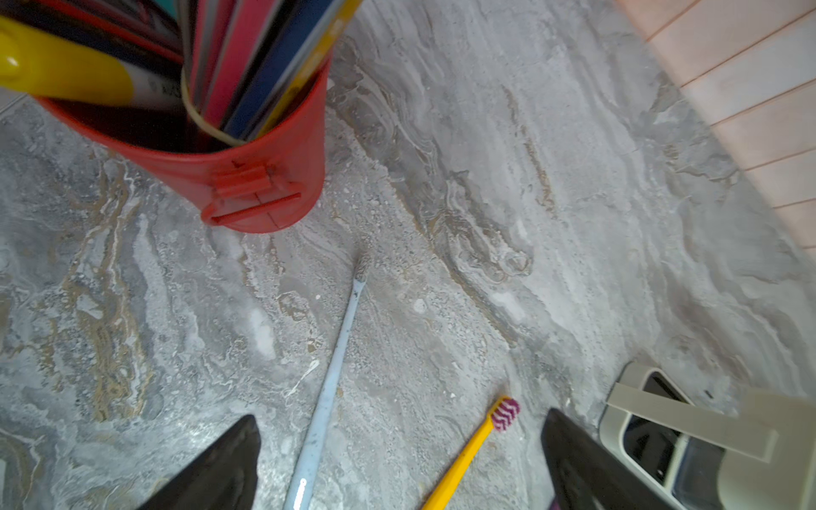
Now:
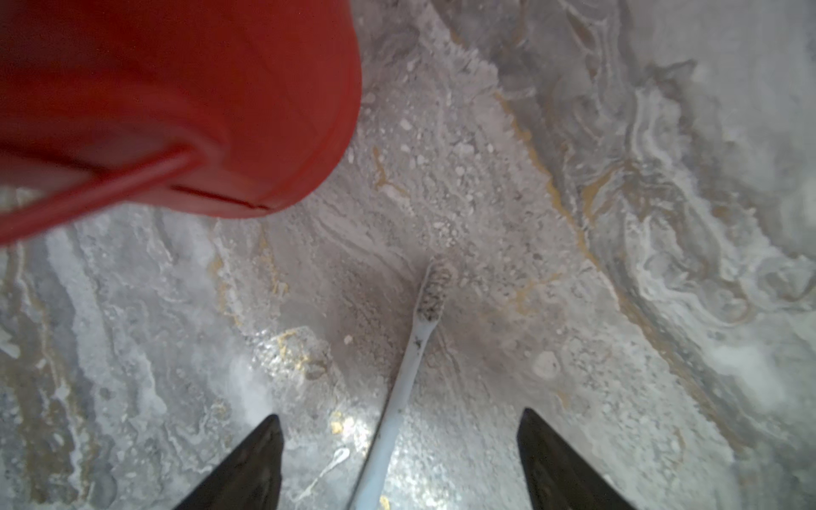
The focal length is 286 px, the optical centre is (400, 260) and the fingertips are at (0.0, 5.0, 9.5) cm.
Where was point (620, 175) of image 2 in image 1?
[444, 216]
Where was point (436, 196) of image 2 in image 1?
[362, 224]
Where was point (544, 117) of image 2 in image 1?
[409, 190]
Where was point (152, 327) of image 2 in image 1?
[199, 295]
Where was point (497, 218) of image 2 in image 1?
[391, 234]
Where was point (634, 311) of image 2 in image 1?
[456, 277]
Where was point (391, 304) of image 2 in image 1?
[341, 277]
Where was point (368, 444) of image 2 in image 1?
[329, 357]
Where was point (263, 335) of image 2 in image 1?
[269, 296]
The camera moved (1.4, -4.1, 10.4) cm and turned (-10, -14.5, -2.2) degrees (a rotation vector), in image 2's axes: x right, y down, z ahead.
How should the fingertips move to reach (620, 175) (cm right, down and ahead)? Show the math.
In image 1: (444, 216)
Lens distortion: small
With the camera's turn undone = (444, 216) rotated by (10, 14.5, 2.2) degrees = (530, 160)
Parallax in x = 530 - 620 = -90 px
Pixels from centre = 530 - 400 = 130 px
Depth = (focal length · move right - pixels from centre · move ahead) / parallax = (286 · 1.4 - 130 · 10.4) / (-90) = (400.4 - 1352) / (-90) = -951.6 / (-90) = 10.6 cm
Right of the camera ≈ 8.2 cm
Down from the camera ≈ -3.0 cm
Offset = (right, down, depth) - fingertips = (8.2, -3.0, 10.6) - (0.0, 5.0, 9.5) = (8.2, -8.0, 1.1) cm
Would the fingertips close on that exact spot? no
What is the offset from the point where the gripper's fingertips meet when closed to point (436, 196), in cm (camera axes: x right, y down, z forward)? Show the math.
In image 1: (362, 224)
Lens distortion: small
With the camera's turn undone = (362, 224) rotated by (10, 14.5, 2.2) degrees = (437, 171)
Parallax in y = 171 - 196 = -25 px
Pixels from centre = 171 - 260 = -89 px
Depth = (focal length · move down - pixels from centre · move ahead) / parallax = (286 · (-4.1) - (-89) · 10.4) / (-25) = (-1172.6 - (-925.6)) / (-25) = -247 / (-25) = 9.9 cm
Right of the camera ≈ 1.2 cm
Down from the camera ≈ -2.0 cm
Offset = (right, down, depth) - fingertips = (1.2, -2.0, 9.9) - (0.0, 5.0, 9.5) = (1.2, -7.0, 0.4) cm
Would the fingertips close on that exact spot? no
